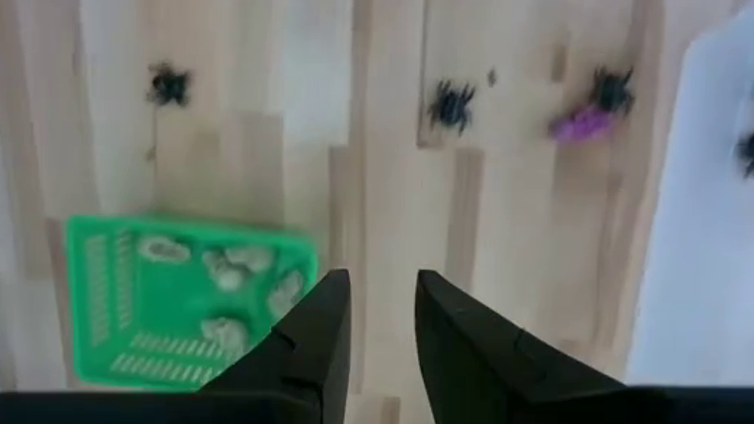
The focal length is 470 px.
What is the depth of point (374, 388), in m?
0.344
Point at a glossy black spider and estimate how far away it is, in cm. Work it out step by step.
Position in the image: (451, 111)
Endpoints: (434, 101), (470, 112)
Size in pixels = sqrt((470 - 434)^2 + (112 - 101)^2) = 38 px
Real size: about 2.3 cm
Depth = focal length * real size / size in pixels = 470 * 2.3 / 38 = 28.4 cm
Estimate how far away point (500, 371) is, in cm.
6.4
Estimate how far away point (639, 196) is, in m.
0.294
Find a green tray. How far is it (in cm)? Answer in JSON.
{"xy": [150, 299], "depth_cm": 34.1}
